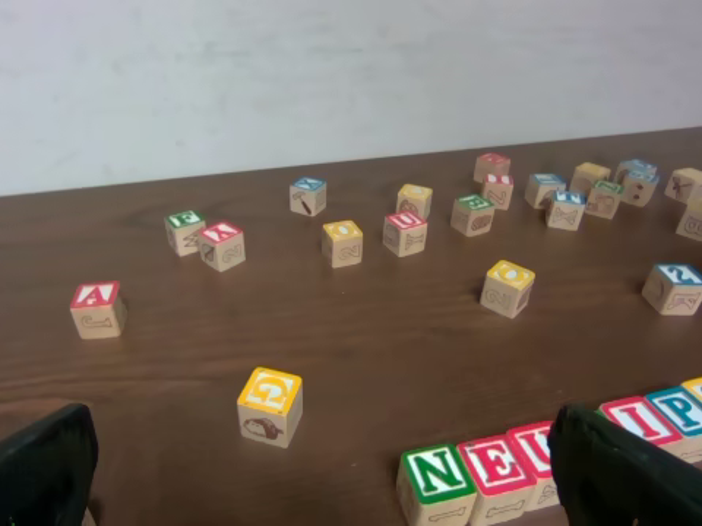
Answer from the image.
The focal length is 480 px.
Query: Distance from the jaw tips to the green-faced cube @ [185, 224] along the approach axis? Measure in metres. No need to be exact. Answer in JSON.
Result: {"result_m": 0.34}
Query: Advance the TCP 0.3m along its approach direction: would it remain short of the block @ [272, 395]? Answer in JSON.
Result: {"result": false}
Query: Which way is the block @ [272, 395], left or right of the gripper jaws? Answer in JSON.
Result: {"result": "left"}
